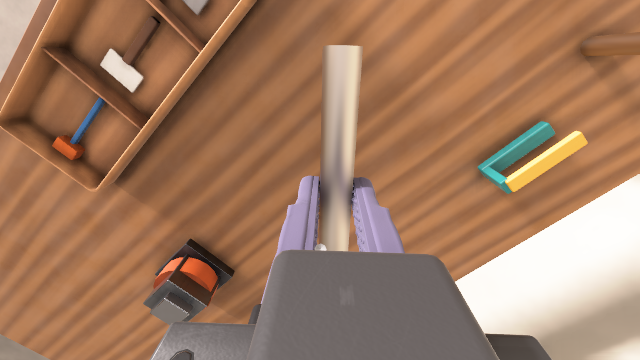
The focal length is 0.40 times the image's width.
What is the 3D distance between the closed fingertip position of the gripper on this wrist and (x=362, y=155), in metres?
0.196

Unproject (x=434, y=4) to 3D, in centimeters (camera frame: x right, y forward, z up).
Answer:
(12.2, 28.5, 18.7)

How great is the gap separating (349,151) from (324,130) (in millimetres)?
17

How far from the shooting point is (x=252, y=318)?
0.069 meters

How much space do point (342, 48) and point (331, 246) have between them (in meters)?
0.110

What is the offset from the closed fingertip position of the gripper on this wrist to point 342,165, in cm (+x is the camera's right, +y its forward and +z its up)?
(0.2, -2.5, 1.3)

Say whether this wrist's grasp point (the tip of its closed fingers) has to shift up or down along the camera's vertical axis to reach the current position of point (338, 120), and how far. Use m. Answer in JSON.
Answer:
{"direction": "up", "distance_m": 0.035}

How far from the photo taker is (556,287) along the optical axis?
0.788m

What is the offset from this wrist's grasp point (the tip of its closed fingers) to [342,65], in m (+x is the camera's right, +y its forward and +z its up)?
(0.001, -0.045, 0.058)

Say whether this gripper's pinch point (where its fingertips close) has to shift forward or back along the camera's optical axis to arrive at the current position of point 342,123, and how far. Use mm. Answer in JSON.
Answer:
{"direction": "back", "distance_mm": 34}

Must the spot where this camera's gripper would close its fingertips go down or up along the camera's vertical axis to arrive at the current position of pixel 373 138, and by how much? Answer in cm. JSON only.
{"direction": "up", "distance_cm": 5.9}

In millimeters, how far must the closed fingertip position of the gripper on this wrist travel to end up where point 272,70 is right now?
211

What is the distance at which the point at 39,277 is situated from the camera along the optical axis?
46.1cm

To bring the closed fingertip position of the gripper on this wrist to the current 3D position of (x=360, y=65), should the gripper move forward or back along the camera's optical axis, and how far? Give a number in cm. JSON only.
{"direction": "back", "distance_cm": 4.0}

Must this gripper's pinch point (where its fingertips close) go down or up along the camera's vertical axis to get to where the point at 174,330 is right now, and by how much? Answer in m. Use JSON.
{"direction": "down", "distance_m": 0.027}

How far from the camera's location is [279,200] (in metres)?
0.386

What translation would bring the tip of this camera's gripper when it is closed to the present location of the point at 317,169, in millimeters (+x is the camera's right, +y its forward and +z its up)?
(-13, 196, 20)

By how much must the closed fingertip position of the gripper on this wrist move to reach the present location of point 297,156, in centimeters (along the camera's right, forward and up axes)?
(-4.0, 19.0, 3.7)

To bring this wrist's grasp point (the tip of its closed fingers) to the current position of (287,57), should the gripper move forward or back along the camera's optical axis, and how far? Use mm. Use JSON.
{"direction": "forward", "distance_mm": 142}

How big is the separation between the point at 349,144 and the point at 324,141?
0.013 metres
